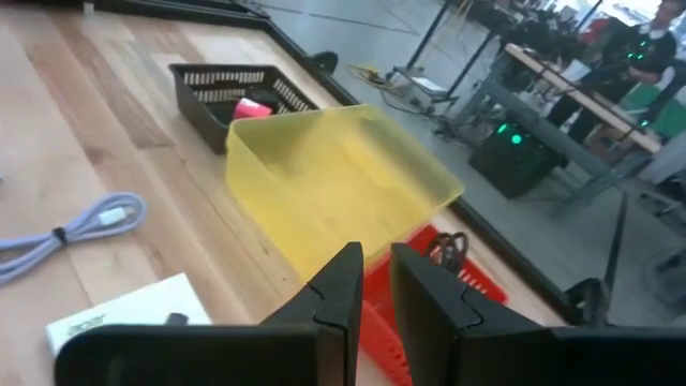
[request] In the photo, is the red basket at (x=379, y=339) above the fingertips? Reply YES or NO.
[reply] NO
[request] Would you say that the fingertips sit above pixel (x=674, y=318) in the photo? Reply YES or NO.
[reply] YES
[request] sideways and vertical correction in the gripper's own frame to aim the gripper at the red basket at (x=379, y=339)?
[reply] 0.018 m right, 0.148 m down
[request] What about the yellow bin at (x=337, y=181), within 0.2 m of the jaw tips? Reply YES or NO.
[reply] NO
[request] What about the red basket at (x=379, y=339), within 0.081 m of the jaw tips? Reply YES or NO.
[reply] NO
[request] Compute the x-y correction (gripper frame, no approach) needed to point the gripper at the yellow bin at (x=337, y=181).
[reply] 0.020 m left, 0.089 m down
